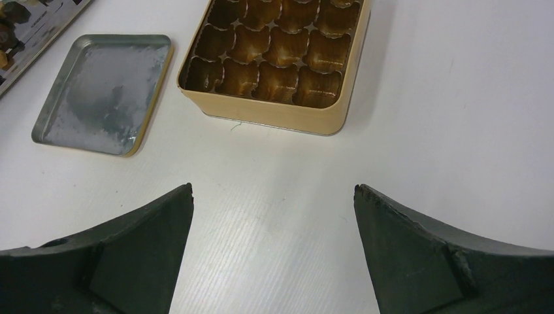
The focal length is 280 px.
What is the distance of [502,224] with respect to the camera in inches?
9.48

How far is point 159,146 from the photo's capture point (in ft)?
1.161

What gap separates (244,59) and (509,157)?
0.931ft

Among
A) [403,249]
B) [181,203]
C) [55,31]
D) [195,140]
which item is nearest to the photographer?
[403,249]

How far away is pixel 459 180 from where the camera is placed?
260 mm

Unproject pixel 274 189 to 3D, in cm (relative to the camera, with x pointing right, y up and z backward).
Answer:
(-0.1, -3.3, -30.0)

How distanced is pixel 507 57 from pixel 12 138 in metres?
0.654

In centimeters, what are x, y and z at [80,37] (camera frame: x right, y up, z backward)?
(-31.2, 19.2, -44.7)

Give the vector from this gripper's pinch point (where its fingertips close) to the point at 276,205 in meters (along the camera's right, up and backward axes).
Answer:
(0.003, -0.032, -0.145)

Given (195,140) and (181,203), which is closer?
(181,203)

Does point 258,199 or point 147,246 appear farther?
point 258,199

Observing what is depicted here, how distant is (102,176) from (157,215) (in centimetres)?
31.5

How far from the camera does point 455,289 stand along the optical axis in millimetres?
66

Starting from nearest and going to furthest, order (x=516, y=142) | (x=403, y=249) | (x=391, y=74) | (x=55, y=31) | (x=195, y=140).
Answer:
(x=403, y=249), (x=516, y=142), (x=391, y=74), (x=195, y=140), (x=55, y=31)

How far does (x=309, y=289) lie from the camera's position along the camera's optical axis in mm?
262

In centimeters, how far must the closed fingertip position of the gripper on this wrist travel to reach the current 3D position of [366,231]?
5.1

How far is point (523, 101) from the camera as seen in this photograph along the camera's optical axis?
26.8 centimetres

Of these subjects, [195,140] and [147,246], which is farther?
[195,140]

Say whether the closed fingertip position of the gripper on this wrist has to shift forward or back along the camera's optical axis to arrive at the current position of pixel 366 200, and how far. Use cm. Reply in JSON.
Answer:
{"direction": "back", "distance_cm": 2.2}

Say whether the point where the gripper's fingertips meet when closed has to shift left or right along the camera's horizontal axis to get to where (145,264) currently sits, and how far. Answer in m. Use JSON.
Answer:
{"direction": "left", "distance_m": 0.042}

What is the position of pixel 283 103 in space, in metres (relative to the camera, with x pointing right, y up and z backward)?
(0.008, 0.051, -0.263)

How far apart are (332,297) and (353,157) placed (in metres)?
0.135

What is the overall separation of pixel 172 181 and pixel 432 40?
336 mm

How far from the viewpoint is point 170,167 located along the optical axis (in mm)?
340

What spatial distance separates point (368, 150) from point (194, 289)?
0.747 feet

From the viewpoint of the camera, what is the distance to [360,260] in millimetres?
259

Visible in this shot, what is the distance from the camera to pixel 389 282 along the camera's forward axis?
0.104 meters
